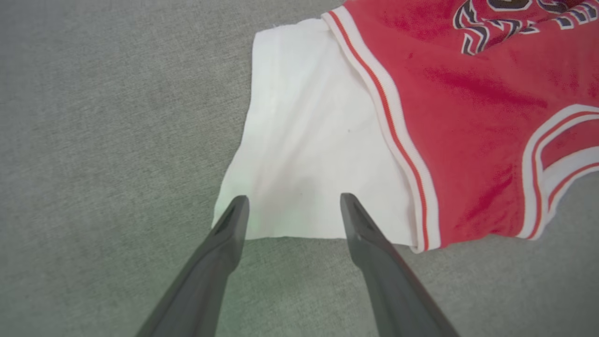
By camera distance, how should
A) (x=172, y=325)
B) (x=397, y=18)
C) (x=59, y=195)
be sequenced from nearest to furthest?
(x=172, y=325), (x=59, y=195), (x=397, y=18)

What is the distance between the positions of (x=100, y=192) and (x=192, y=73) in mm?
95

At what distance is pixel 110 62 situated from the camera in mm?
152

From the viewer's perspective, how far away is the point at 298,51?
0.16m

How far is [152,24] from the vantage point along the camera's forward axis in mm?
161

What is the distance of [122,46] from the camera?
0.15 meters

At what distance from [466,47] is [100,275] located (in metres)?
0.28

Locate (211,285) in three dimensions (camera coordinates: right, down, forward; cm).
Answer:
(-2.5, 3.1, 6.5)

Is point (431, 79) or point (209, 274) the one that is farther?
point (431, 79)

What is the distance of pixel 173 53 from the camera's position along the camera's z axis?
15.6 centimetres

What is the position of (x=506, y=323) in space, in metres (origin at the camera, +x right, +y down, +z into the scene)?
(0.147, 0.103, 0.153)

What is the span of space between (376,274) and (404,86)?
0.13 metres

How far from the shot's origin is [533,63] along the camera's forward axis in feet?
0.51

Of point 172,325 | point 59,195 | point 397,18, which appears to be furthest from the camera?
point 397,18

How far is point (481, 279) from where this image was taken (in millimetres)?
153

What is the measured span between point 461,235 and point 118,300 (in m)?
0.21

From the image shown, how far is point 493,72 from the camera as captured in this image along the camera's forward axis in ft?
0.49

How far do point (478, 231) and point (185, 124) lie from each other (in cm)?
20.2

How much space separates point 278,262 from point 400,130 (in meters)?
0.11

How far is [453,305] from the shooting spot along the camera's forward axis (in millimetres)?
148

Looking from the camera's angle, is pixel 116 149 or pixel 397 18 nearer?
pixel 116 149

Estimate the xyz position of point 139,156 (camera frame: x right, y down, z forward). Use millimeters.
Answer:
(-99, -14, 140)

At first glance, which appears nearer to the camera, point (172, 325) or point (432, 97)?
point (172, 325)
